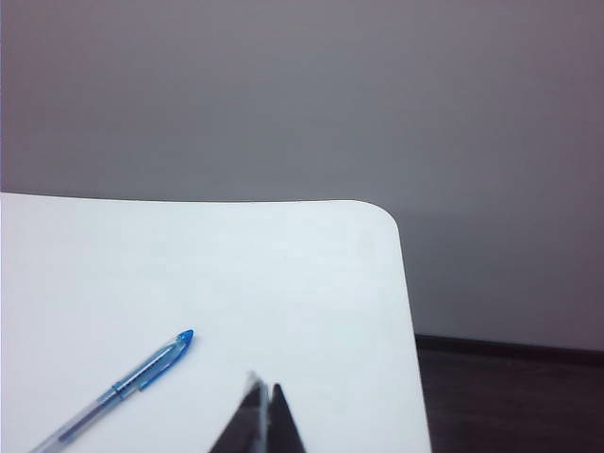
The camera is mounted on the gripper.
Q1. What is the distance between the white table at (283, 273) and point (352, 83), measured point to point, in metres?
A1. Just about 0.419 metres.

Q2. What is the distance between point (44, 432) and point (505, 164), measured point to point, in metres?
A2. Just about 0.759 metres.

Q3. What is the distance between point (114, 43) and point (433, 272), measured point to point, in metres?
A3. Just about 0.759 metres.

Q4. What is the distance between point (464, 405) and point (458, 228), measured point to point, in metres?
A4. Just about 0.501 metres.

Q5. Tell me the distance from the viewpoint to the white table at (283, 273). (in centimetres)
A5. The depth is 39.8 centimetres.

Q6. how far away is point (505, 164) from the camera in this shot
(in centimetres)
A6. Its depth is about 77.1 centimetres.

